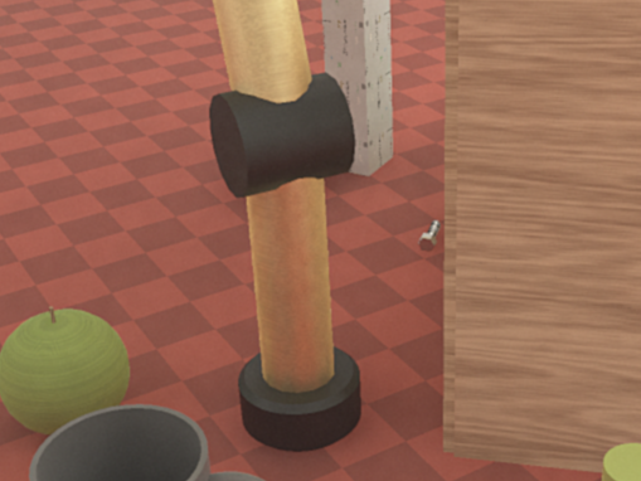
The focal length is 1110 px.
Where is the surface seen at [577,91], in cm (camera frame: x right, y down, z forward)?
(12.2, -7.1, 52.1)

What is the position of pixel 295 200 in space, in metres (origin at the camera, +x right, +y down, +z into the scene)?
(-0.013, -0.021, 0.591)

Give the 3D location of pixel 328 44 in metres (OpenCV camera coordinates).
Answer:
(0.007, -0.166, 0.943)

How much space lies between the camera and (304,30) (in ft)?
4.432

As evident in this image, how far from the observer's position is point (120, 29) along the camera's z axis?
138.7 centimetres

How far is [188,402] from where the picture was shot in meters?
0.705

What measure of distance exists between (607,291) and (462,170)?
100mm

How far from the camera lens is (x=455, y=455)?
64.4cm

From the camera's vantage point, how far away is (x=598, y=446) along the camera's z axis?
617mm

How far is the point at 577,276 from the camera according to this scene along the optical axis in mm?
568

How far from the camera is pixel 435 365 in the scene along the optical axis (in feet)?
2.380

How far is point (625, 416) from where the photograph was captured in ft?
1.978

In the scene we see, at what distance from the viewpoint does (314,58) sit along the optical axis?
1.262 m
